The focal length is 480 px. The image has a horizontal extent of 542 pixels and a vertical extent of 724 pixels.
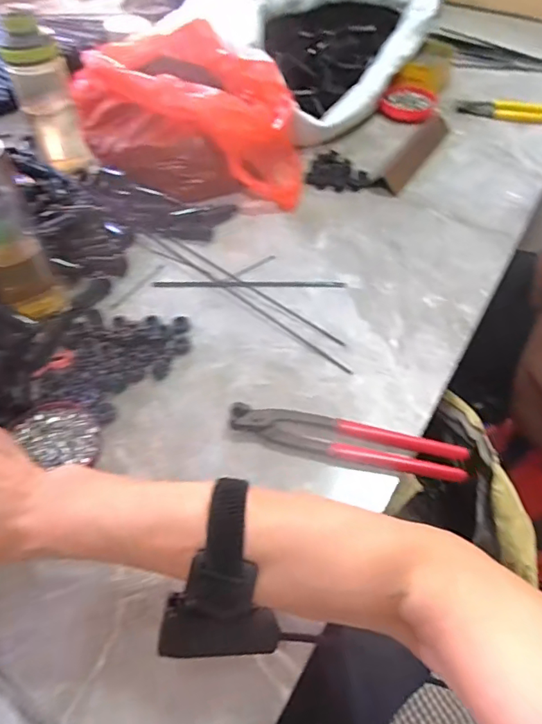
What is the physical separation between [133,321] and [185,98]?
27.3 centimetres

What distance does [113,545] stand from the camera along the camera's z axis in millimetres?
260

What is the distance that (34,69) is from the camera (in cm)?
62.3

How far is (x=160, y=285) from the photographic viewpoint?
0.542 meters

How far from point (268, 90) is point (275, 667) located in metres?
0.652

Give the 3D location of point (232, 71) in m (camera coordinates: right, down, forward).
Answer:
(-0.053, -0.405, 0.671)

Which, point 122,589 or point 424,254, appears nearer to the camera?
point 122,589

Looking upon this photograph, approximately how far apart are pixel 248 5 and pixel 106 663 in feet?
2.673

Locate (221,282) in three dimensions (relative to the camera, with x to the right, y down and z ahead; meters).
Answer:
(-0.056, -0.089, 0.537)

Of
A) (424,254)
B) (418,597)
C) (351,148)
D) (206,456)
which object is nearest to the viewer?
(418,597)

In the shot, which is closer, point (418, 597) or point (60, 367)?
point (418, 597)

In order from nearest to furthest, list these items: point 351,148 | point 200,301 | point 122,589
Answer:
1. point 122,589
2. point 200,301
3. point 351,148

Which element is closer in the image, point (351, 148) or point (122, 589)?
point (122, 589)

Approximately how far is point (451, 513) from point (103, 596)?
0.532 m

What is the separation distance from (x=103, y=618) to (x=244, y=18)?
768mm

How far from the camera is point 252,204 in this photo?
61.9 centimetres

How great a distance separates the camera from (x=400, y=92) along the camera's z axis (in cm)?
81.0

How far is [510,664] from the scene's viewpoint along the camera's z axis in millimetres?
191

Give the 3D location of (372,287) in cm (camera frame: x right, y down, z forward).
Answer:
(11.5, -8.4, 54.2)

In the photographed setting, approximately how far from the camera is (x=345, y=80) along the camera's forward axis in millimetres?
778

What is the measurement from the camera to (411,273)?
0.558 meters

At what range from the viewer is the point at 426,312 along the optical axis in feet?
1.692

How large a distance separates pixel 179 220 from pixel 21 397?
289 mm
